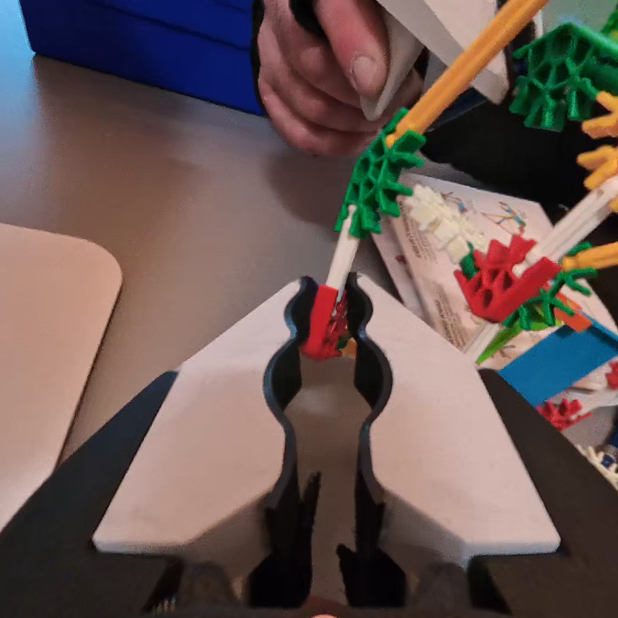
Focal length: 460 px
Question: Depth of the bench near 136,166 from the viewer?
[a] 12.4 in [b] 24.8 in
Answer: a

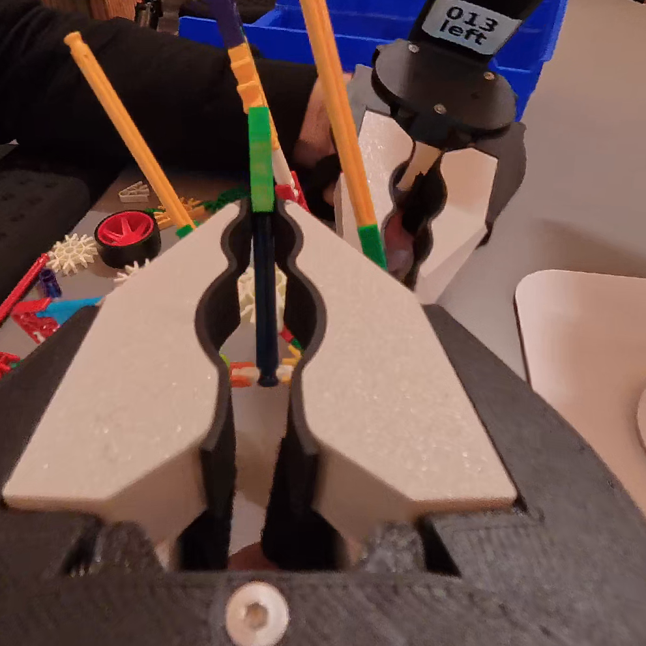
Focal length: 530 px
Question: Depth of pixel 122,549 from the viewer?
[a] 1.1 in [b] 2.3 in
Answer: b

